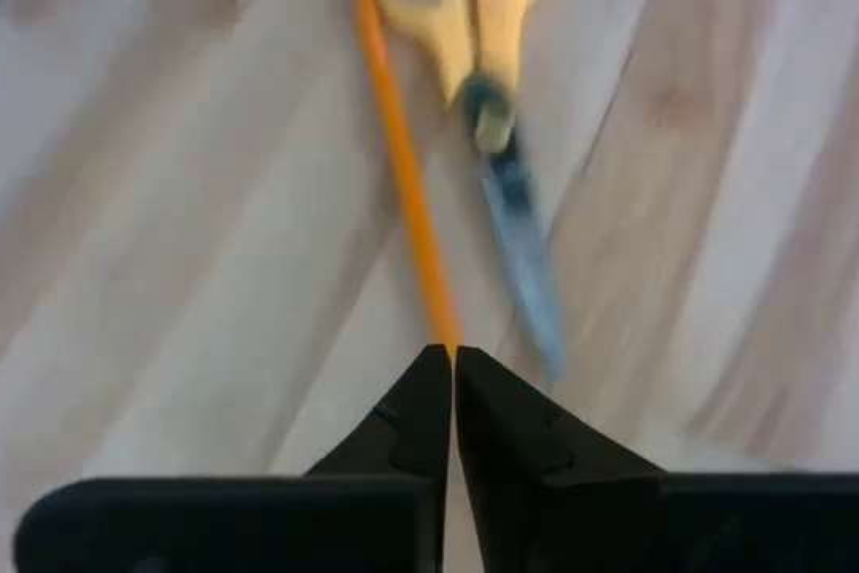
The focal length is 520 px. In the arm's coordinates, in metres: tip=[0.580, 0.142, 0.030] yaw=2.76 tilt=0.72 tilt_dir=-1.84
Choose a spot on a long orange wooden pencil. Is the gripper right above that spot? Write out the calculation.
Long orange wooden pencil: pixel (443, 319)
Where the gripper would land: (462, 395)
Gap right in the picture ≈ -0.005 m
Gap up in the picture ≈ 0.020 m
Picture right, in the arm's axes = (cos(yaw), sin(yaw)) = (cos(2.76), sin(2.76)) = (-0.928, 0.372)
Picture up, in the arm's axes = (-sin(yaw), cos(yaw)) = (-0.372, -0.928)
Move = gap right × picture right + gap up × picture up = -0.005 × (-0.928, 0.372) + 0.020 × (-0.372, -0.928) = (-0.003, -0.020) m
New position = tip + move = (0.580, 0.142) + (-0.003, -0.020) = (0.577, 0.122) m
Distance to move = √((-0.003)² + (-0.020)²) = 0.02022 m
Lined up (within 0.02 m)? 0.02022 ≥ 0.02, so no
